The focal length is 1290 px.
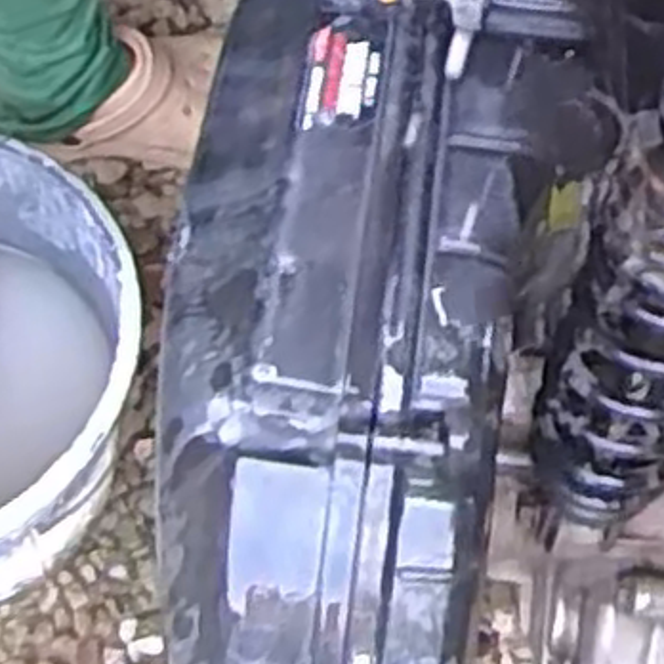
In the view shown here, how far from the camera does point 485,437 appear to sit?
39.0cm

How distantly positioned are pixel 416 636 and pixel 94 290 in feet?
1.536

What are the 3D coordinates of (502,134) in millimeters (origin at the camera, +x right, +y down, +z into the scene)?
(53, -61, 396)

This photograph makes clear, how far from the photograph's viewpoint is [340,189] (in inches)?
15.31

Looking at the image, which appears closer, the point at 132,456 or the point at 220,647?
the point at 220,647

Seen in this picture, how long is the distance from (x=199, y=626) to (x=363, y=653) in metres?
0.051

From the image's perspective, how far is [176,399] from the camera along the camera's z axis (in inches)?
15.64

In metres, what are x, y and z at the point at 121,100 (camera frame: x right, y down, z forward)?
(-0.158, -0.174, 0.953)

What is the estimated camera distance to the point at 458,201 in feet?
1.269

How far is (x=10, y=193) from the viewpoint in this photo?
0.797 metres

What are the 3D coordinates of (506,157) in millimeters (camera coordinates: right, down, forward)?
(53, -53, 392)

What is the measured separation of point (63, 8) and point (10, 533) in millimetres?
391

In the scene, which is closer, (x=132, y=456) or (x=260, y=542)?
(x=260, y=542)

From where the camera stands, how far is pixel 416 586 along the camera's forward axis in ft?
1.257

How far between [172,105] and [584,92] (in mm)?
611

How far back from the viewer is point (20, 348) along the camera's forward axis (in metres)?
0.824

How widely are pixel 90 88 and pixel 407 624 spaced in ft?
2.106

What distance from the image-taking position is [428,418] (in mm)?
376

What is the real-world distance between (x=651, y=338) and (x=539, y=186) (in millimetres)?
58

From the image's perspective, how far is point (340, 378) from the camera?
379 mm
